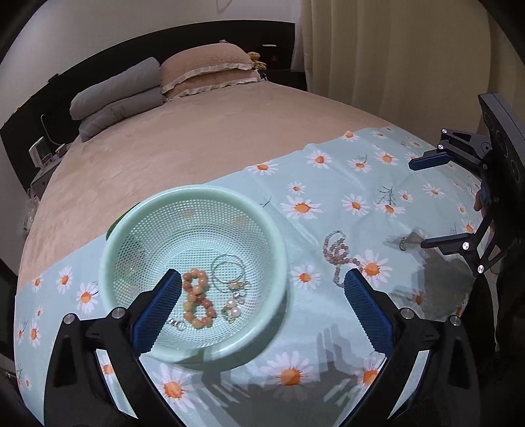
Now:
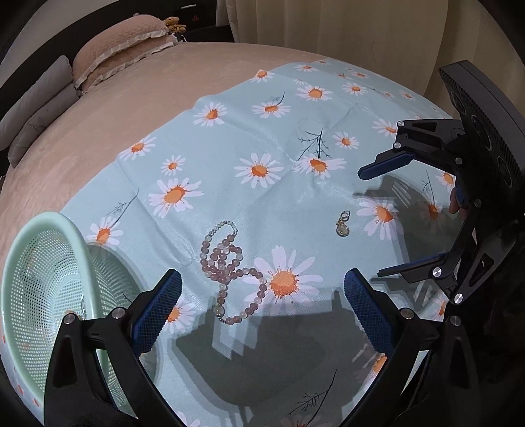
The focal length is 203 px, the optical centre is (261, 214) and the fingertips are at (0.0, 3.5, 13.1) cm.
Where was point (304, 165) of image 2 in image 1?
[381, 207]
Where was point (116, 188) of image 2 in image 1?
[249, 191]
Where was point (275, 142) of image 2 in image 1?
[364, 189]
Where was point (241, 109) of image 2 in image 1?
[340, 161]
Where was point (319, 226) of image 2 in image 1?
[390, 242]
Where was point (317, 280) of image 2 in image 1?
[389, 269]
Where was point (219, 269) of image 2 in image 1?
[335, 256]
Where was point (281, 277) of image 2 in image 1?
[371, 266]
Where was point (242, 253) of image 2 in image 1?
[349, 250]
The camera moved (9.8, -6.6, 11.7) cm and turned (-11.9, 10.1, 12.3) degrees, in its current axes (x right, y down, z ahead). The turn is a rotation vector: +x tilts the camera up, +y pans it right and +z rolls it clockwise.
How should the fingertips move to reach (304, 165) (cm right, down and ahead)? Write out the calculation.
Match in image 1: (381, 207)
Lens distortion: too large to triangulate
Depth by eye ≈ 23.7 cm
Right of the camera ≈ 5.1 cm
Down from the camera ≈ -5.9 cm
From the fingertips = (right, down, depth) − fingertips = (5.1, -5.9, 23.7) − (0.0, 3.5, 13.1) = (5.1, -9.4, 10.6) cm
Would closing now pinch that exact spot? no
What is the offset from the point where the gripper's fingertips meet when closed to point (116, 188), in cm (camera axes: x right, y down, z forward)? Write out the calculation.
Match in image 1: (249, 191)
Lens distortion: too large to triangulate
Depth by eye ≈ 22.4 cm
Right of the camera ≈ -20.0 cm
Down from the camera ≈ -3.5 cm
From the fingertips = (right, down, depth) − fingertips = (-20.0, -3.5, 22.4) − (0.0, 3.5, 13.1) = (-20.0, -7.0, 9.3) cm
Would closing now pinch that exact spot? no
